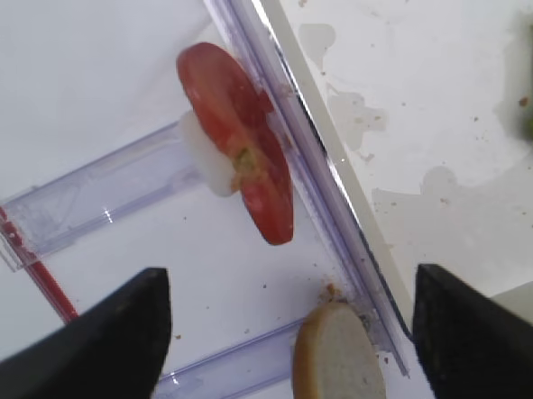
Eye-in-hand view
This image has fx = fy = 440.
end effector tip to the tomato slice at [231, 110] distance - 90 millimeters
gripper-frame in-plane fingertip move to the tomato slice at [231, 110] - 24 millimeters to the left / 36 millimeters up
